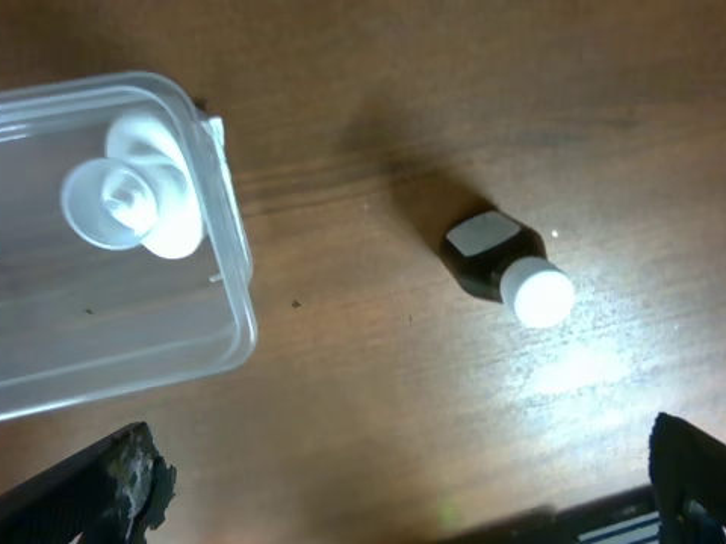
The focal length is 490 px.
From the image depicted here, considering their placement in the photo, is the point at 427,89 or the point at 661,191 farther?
the point at 661,191

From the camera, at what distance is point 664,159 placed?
32.0 cm

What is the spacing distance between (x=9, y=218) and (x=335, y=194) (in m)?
0.19

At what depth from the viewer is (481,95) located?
0.30 metres

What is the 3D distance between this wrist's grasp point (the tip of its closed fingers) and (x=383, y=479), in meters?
0.32

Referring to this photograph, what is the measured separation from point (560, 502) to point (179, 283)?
0.35m

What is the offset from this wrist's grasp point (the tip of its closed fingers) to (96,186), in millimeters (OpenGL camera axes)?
(-102, 66, -89)

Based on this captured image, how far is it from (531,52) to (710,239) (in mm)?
193

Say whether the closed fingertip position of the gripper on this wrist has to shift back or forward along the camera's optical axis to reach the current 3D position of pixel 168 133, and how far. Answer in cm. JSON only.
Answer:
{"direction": "forward", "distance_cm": 10.5}

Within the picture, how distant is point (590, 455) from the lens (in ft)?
1.30

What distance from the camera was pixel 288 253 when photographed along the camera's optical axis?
1.049 feet

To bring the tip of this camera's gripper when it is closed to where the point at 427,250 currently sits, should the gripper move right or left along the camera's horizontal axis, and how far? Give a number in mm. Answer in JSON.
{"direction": "right", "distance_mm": 39}

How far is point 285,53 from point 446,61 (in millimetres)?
95

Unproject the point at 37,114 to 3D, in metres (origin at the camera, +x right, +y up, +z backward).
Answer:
(-0.183, 0.089, -0.281)

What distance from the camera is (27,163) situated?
0.29 m

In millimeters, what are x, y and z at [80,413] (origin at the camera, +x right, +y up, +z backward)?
(-193, -97, -343)

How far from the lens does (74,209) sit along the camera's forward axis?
183 millimetres

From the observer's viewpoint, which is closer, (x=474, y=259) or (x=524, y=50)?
(x=474, y=259)

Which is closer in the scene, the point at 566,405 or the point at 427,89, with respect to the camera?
the point at 427,89

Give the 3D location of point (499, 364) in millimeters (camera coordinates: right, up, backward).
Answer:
(102, -69, -361)

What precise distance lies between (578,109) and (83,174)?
278 mm

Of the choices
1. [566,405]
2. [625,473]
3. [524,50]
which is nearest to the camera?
[524,50]

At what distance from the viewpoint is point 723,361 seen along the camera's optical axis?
1.241 feet

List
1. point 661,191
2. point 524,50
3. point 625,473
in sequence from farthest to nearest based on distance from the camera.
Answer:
1. point 625,473
2. point 661,191
3. point 524,50

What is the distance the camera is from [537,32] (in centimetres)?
28.8

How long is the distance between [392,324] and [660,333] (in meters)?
0.21

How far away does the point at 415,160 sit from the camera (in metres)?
0.31
